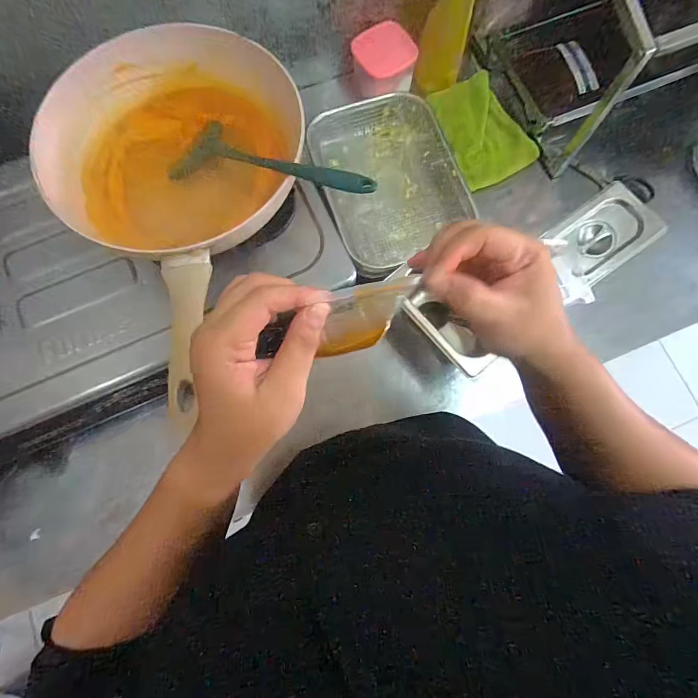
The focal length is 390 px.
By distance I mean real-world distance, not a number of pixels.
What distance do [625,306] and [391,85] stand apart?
0.542 meters

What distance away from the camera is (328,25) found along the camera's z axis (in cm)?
62.4

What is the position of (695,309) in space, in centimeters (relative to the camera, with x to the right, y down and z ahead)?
(53.3, -6.1, 60.0)

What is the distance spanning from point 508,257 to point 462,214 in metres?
0.415

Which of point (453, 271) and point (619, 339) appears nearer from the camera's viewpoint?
point (453, 271)

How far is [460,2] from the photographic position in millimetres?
558

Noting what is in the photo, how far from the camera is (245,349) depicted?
215 millimetres

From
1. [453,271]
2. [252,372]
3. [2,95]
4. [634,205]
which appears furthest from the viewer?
[634,205]

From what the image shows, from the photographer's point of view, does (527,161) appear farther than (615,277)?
Yes

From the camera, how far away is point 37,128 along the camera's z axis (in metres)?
0.422

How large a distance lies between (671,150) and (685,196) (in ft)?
0.275

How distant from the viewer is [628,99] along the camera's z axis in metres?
0.675

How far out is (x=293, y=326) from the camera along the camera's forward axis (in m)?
0.222

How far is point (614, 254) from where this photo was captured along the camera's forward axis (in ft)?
2.013

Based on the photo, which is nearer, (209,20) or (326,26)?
(209,20)

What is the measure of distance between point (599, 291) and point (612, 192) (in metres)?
0.171

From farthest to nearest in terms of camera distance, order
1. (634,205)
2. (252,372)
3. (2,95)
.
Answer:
1. (634,205)
2. (2,95)
3. (252,372)

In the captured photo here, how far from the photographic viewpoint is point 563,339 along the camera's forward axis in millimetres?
265

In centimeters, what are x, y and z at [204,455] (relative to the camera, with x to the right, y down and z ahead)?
(-9.0, 6.7, 24.5)

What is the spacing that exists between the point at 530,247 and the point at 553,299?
4.2 centimetres

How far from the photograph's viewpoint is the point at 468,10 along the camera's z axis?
565 millimetres

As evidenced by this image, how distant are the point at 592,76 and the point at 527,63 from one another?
0.372 feet

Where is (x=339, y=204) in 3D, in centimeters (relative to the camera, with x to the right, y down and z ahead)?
(-1.5, -24.6, 66.3)
